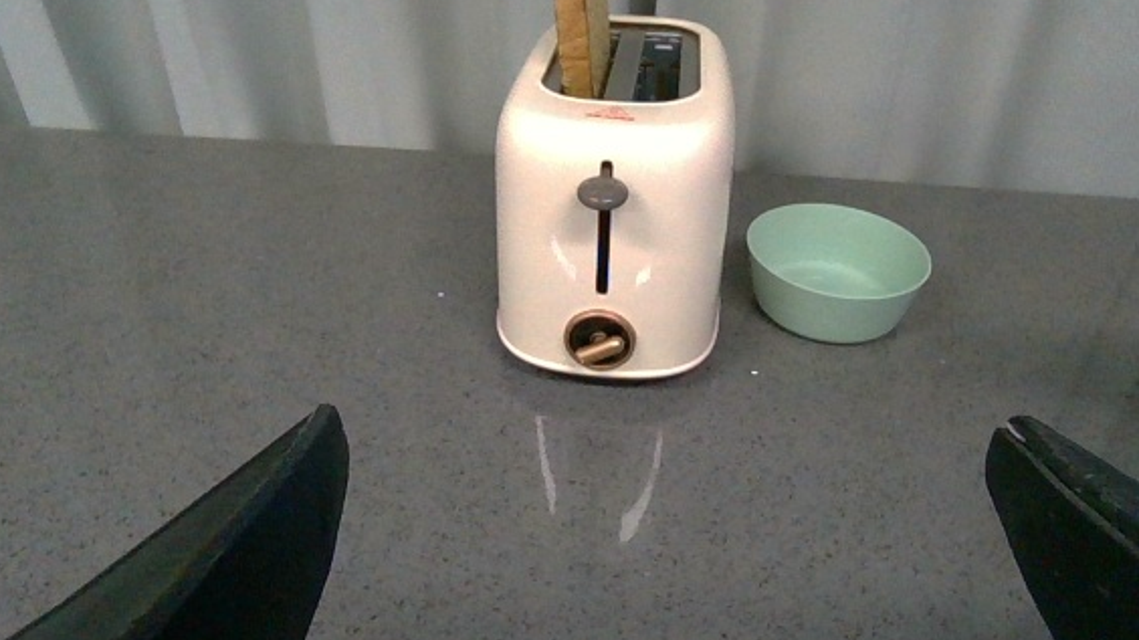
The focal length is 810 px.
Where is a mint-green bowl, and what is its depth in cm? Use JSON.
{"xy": [839, 273], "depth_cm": 58.3}
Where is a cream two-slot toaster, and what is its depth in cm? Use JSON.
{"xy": [614, 182], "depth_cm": 38.6}
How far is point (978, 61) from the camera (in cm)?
67.1
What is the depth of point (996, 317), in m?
0.55
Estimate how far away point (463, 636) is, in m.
0.34
